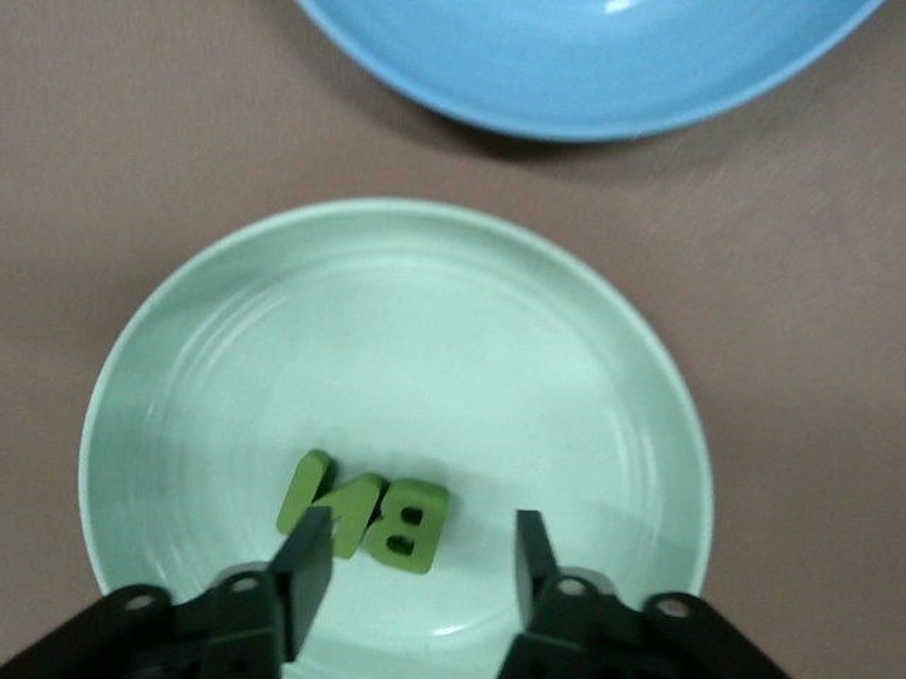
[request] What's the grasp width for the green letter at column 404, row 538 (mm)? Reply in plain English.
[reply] The true width of the green letter at column 404, row 538 is 20 millimeters.
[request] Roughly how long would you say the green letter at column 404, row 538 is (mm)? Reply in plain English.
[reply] The longest measurement of the green letter at column 404, row 538 is around 30 millimeters.
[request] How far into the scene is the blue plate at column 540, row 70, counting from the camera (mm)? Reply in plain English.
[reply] In this image, the depth of the blue plate at column 540, row 70 is roughly 158 millimeters.
